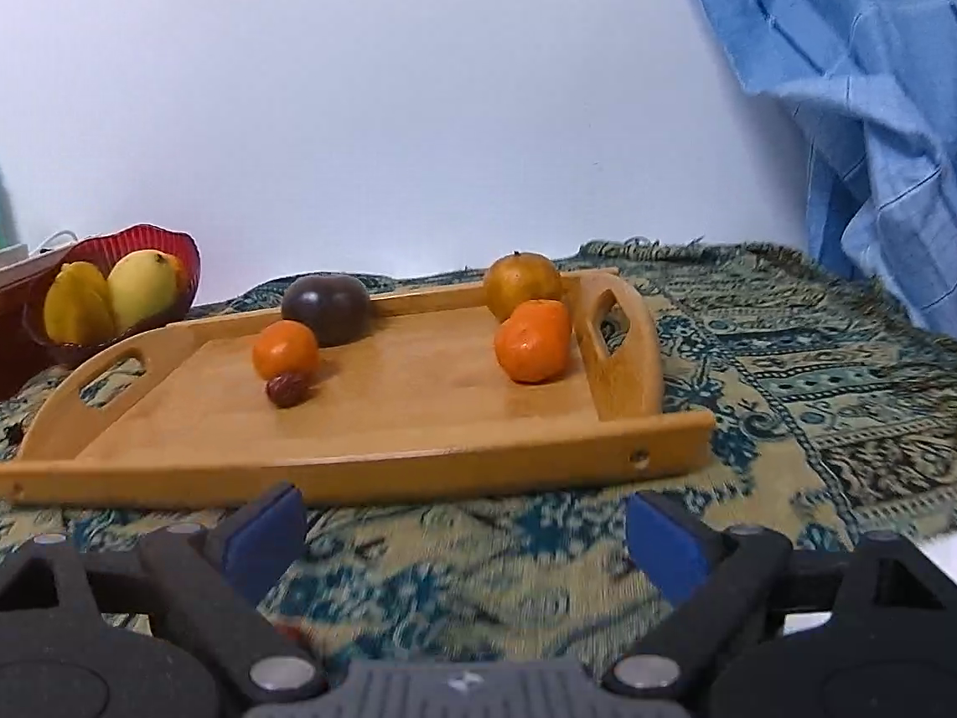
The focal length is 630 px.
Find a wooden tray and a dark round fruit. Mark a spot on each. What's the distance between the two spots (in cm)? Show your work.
Wooden tray: pixel (412, 411), depth ≈ 32.3 cm
Dark round fruit: pixel (333, 306), depth ≈ 43.0 cm
Gap in the image plane ≈ 9.0 cm
Depth gap = 43.0 - 32.3 = 10.7 cm
Distance = √(gap in the image plane² + depth gap²) = √(9.0² + 10.7²) = 14.0 cm
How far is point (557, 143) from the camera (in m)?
0.740
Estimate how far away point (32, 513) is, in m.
0.278
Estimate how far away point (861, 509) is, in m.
0.203
